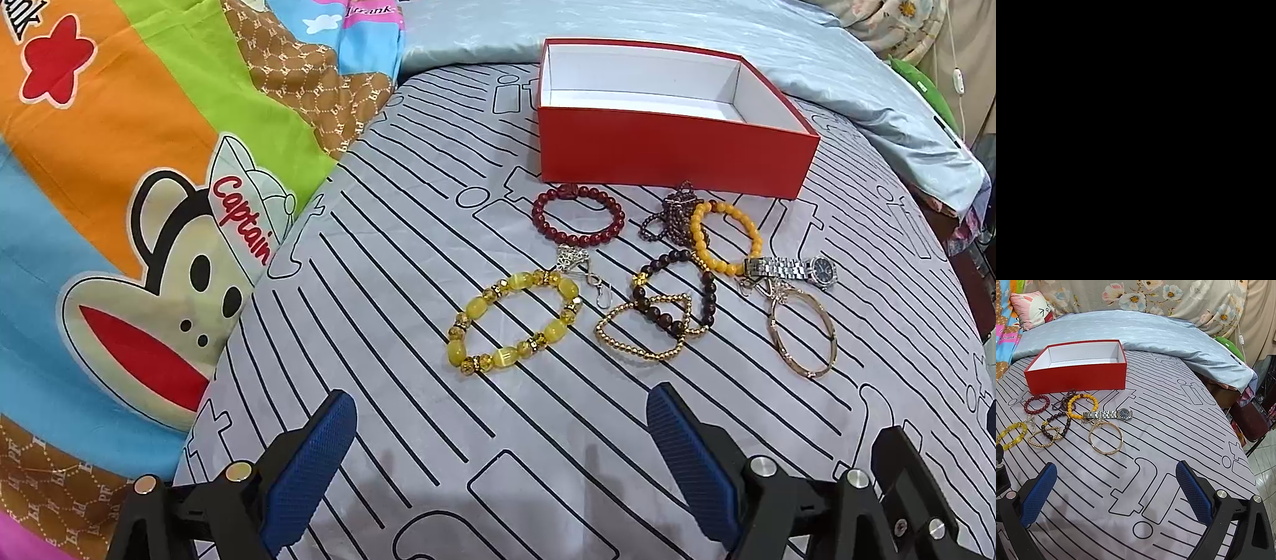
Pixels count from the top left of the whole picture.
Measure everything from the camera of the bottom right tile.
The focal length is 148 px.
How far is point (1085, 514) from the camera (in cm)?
15.9
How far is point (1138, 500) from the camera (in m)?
0.174
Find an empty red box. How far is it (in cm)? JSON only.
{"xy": [1077, 375], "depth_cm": 28.9}
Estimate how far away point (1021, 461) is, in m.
0.202
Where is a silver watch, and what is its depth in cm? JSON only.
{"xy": [1108, 414], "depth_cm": 27.7}
